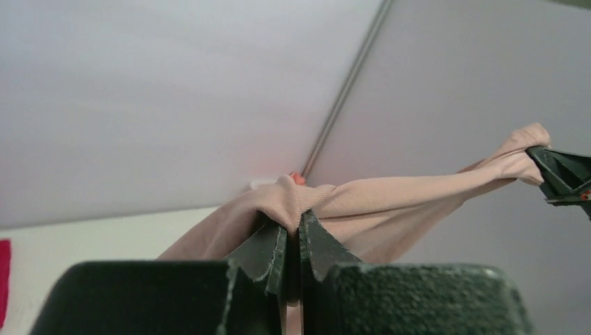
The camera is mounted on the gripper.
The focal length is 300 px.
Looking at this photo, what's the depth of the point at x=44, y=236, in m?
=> Approx. 0.699 meters.
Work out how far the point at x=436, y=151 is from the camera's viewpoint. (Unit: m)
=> Approx. 0.840 meters.
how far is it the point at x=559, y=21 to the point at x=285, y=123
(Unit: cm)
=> Approx. 73.2 centimeters.
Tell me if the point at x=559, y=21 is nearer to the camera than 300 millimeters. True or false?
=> False.
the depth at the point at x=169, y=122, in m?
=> Approx. 0.773 meters.
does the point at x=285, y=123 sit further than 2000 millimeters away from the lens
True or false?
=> False.
